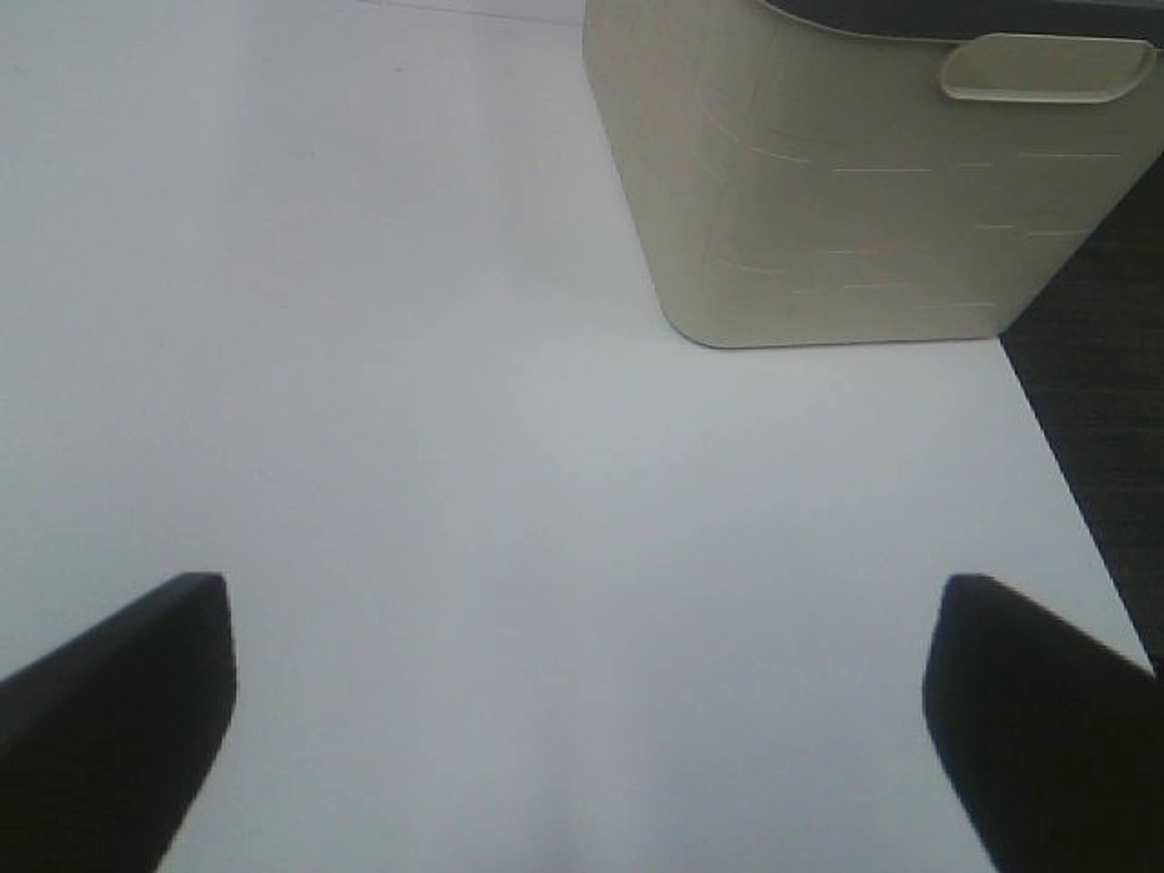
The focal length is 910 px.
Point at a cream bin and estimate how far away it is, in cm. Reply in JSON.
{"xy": [837, 182], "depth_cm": 40.6}
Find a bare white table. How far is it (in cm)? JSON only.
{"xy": [457, 457], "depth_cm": 42.7}
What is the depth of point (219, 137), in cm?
54.5
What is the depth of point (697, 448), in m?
0.451
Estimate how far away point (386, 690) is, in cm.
35.4
